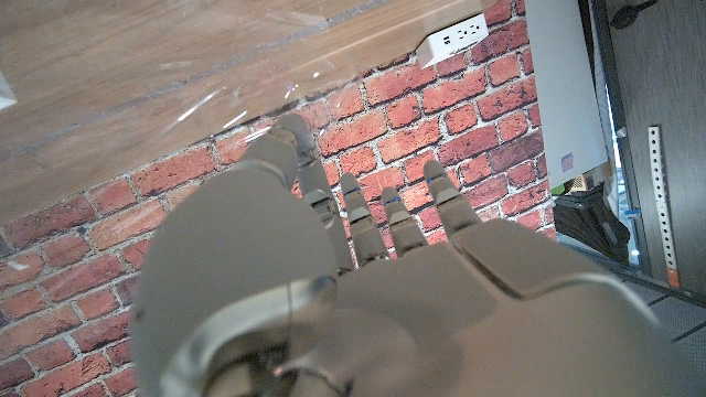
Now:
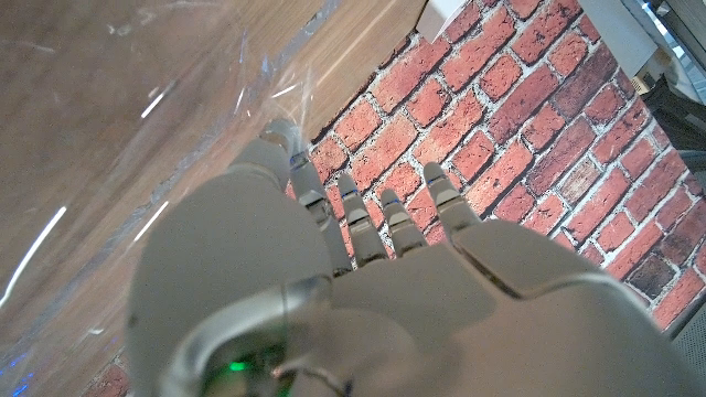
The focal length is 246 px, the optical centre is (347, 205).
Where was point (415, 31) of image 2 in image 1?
[414, 53]
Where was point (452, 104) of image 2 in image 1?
[420, 121]
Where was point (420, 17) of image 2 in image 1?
[420, 45]
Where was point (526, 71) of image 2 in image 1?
[480, 123]
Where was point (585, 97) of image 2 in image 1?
[511, 162]
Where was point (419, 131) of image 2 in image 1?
[388, 129]
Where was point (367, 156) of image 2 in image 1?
[344, 129]
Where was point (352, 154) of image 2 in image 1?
[332, 122]
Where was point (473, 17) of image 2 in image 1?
[460, 65]
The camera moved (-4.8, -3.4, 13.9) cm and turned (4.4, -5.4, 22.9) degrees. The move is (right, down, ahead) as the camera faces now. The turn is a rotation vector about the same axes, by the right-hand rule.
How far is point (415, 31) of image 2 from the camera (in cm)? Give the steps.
Match in image 1: (414, 53)
Lens distortion: small, but non-square pixels can throw off triangulation
Estimated depth: about 48.4 cm
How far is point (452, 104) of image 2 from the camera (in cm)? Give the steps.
Match in image 1: (420, 121)
Lens distortion: small, but non-square pixels can throw off triangulation
Estimated depth: about 49.6 cm
